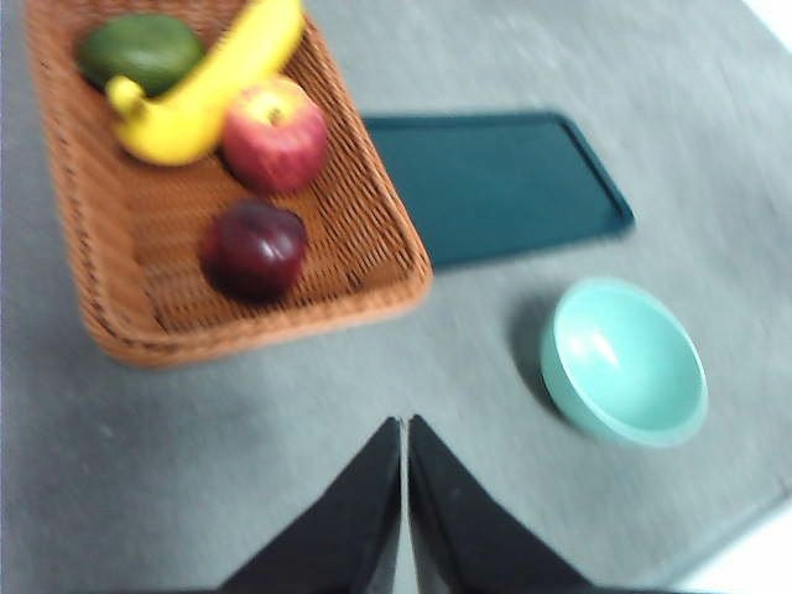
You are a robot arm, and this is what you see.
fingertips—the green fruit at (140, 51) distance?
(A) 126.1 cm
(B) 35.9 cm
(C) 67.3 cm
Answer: (B) 35.9 cm
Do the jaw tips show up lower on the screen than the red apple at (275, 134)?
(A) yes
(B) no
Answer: (A) yes
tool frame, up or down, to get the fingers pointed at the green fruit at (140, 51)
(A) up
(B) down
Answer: (A) up
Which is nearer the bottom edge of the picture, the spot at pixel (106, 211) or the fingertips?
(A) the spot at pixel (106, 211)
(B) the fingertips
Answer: (B) the fingertips
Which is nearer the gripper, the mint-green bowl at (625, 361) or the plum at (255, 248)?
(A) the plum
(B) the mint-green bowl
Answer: (A) the plum
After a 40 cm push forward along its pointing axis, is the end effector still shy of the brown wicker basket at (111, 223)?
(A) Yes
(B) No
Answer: (B) No
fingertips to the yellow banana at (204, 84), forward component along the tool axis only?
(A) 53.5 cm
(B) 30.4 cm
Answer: (B) 30.4 cm
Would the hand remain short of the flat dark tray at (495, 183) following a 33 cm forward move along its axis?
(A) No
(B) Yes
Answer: (B) Yes
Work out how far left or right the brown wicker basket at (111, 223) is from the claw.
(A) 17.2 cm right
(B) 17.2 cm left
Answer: (B) 17.2 cm left
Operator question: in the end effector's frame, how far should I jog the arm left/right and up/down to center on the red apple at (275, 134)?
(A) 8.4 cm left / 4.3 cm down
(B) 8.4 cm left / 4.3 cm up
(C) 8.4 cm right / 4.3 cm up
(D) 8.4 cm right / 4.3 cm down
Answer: (B) 8.4 cm left / 4.3 cm up
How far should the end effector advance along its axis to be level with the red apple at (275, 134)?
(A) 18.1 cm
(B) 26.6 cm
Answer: (B) 26.6 cm
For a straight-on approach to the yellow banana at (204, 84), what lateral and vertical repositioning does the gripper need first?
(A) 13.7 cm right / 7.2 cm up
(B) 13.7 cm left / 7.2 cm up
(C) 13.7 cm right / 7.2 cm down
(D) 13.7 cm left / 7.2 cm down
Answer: (B) 13.7 cm left / 7.2 cm up
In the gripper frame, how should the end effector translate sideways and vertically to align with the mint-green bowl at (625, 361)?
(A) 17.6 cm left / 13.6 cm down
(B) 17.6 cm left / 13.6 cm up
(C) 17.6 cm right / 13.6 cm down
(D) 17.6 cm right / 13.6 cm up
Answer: (C) 17.6 cm right / 13.6 cm down
